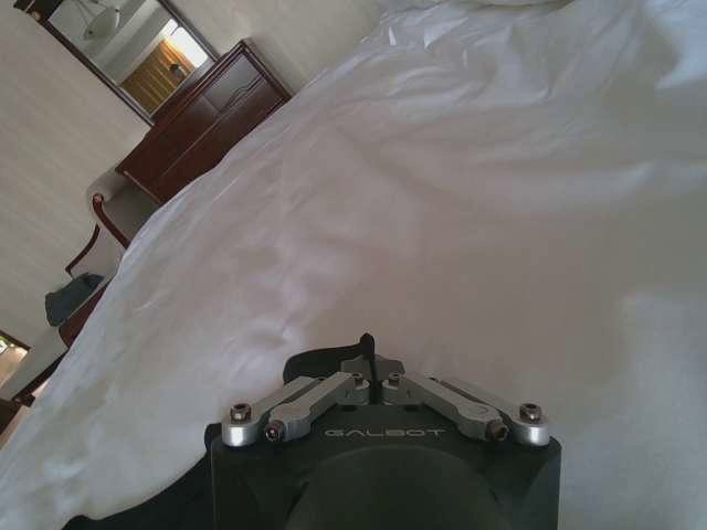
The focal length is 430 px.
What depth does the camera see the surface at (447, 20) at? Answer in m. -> 0.668 meters or so.
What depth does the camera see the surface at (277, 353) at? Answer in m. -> 0.335 meters or so.
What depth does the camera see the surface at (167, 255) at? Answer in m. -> 0.833 meters or so.
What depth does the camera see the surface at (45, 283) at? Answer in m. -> 3.561 meters or so.
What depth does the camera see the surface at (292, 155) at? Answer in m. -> 0.667 meters or so.
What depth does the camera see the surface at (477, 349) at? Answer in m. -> 0.205 meters or so.
